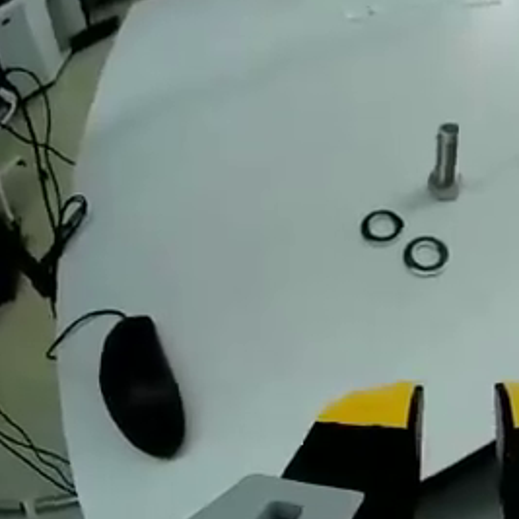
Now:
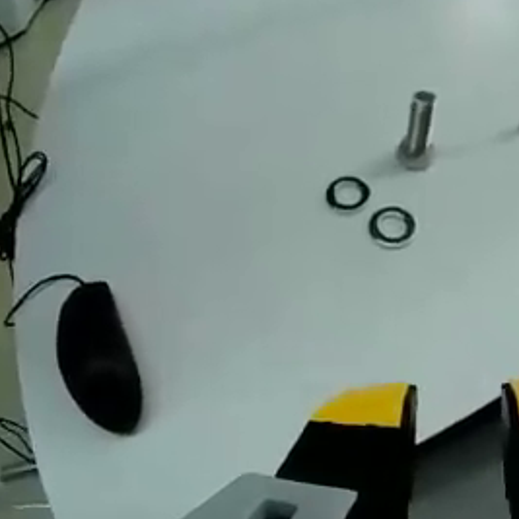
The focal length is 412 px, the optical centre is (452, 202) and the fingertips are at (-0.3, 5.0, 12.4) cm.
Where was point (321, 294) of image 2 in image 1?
[358, 323]
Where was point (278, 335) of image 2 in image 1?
[317, 362]
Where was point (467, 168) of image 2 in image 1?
[496, 195]
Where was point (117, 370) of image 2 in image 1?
[160, 398]
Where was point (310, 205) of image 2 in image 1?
[343, 238]
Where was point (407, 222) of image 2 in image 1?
[440, 250]
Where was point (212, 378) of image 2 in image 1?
[253, 403]
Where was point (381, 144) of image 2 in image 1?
[411, 177]
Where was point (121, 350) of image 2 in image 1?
[164, 379]
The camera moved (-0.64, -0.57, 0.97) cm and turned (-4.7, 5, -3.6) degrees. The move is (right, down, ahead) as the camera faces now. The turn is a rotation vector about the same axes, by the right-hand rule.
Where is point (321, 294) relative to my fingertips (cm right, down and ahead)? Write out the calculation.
Same point in image 1: (358, 323)
Lens distortion: too large to triangulate
Depth ≈ 26.9 cm
Right of the camera ≈ -9.0 cm
Down from the camera ≈ 6.3 cm
From the fingertips = (right, down, depth) - fingertips = (-9.0, 6.3, 26.9) - (-0.3, 5.0, 12.4) = (-8.7, 1.3, 14.5) cm
Would the fingertips close on that exact spot? no
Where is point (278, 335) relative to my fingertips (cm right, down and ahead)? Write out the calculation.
Same point in image 1: (317, 362)
Lens distortion: too large to triangulate
Depth ≈ 24.5 cm
Right of the camera ≈ -11.4 cm
Down from the camera ≈ 8.8 cm
From the fingertips = (right, down, depth) - fingertips = (-11.4, 8.8, 24.5) - (-0.3, 5.0, 12.4) = (-11.1, 3.8, 12.1) cm
Would the fingertips close on that exact spot? no
